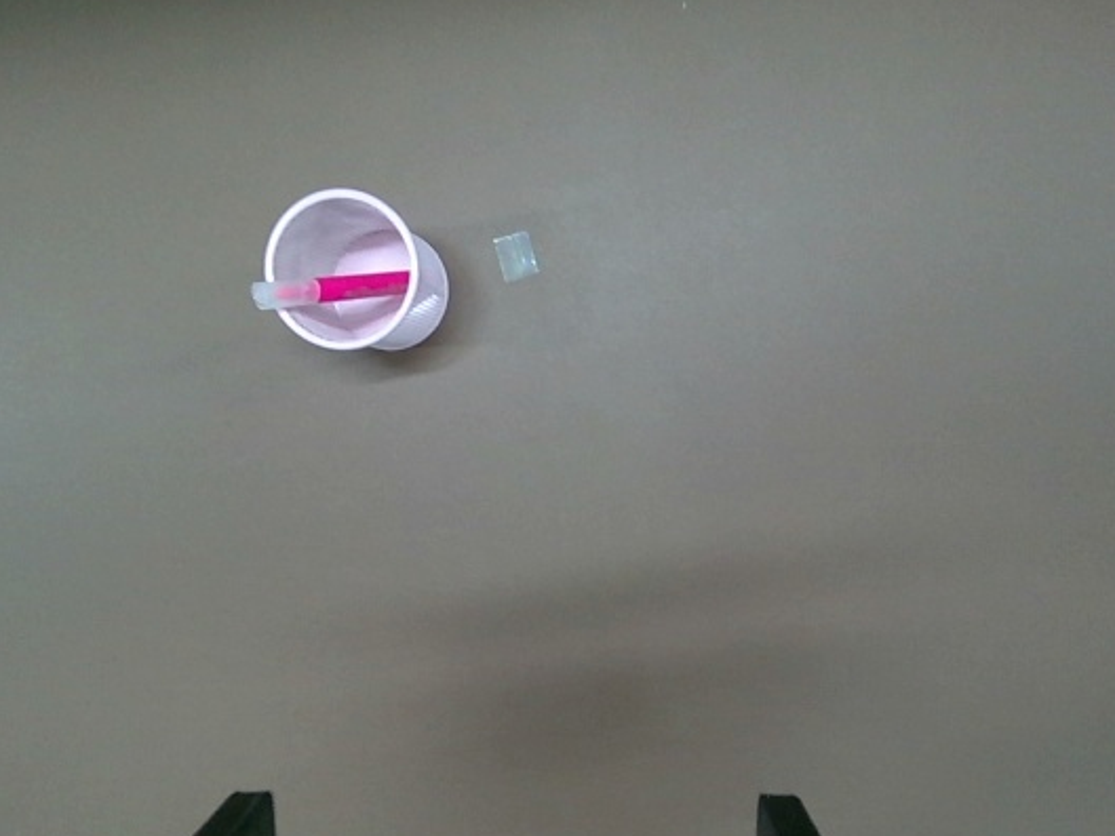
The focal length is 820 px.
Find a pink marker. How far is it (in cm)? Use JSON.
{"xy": [357, 285], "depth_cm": 48.5}
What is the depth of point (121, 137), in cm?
54.2
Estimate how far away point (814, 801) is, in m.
0.59
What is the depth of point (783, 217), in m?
0.53
